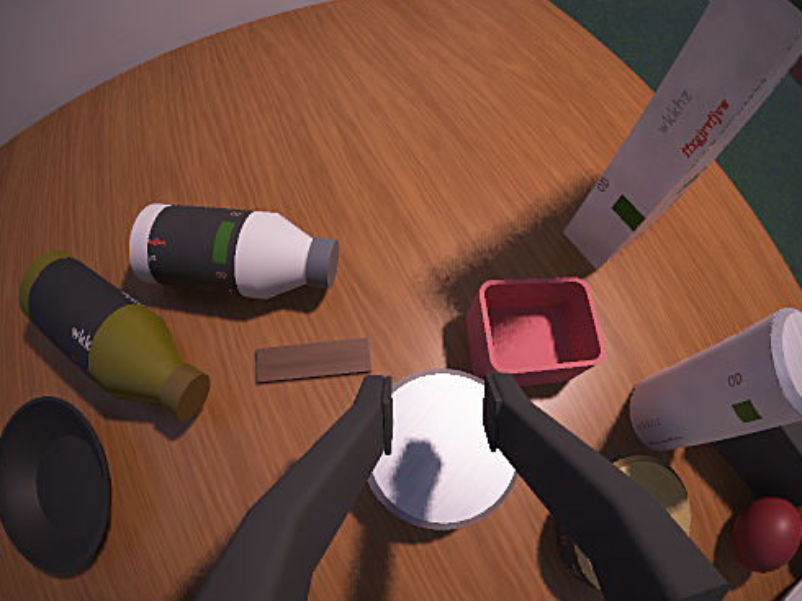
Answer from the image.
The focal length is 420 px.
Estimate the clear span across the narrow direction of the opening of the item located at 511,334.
roughly 49 mm
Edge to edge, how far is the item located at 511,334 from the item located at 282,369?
roughly 62 mm
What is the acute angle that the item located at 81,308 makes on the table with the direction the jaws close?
roughly 27°
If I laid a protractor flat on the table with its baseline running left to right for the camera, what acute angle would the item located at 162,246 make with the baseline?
roughly 8°
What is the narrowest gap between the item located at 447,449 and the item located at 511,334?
roughly 6 mm
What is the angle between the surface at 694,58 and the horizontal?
roughly 90°
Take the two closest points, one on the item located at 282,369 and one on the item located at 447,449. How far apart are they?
roughly 19 mm
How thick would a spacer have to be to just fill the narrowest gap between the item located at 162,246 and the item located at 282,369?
roughly 30 mm
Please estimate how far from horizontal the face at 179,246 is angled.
roughly 29°
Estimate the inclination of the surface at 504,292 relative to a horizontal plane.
roughly 89°
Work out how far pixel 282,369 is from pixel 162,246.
roughly 105 mm
